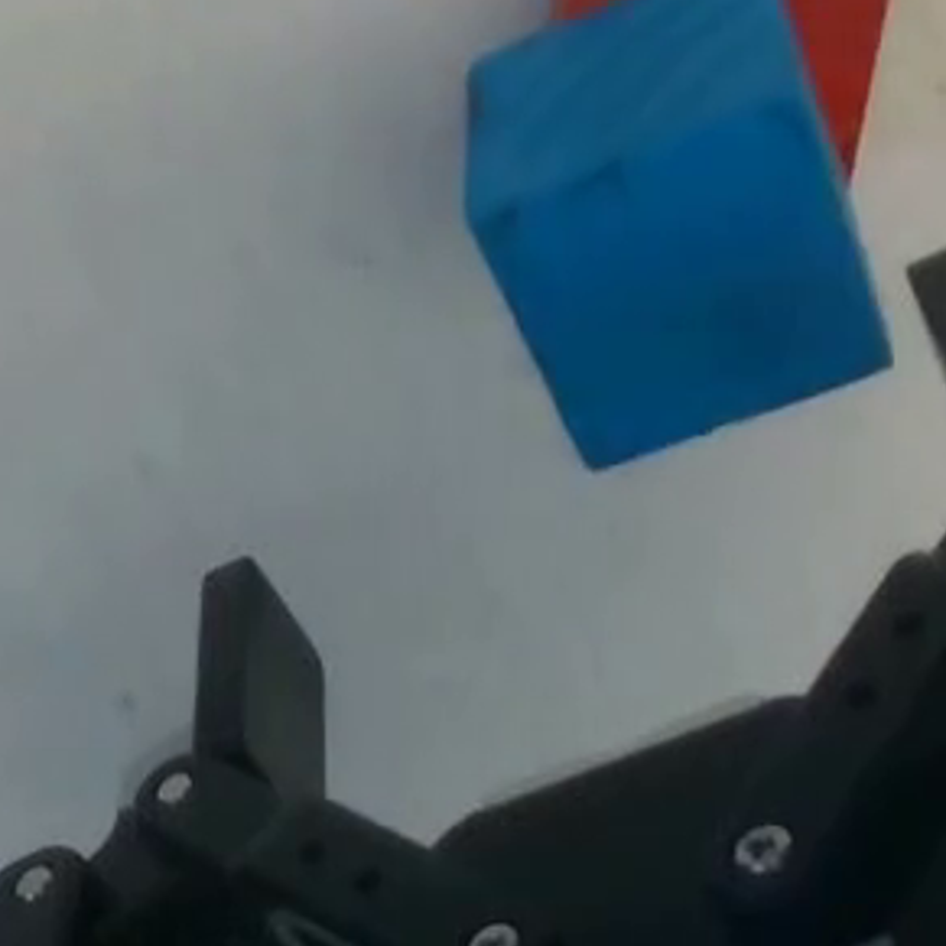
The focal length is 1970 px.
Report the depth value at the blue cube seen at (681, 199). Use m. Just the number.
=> 0.272
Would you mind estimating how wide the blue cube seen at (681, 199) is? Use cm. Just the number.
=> 4.8
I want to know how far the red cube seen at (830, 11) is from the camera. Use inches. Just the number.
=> 12.1
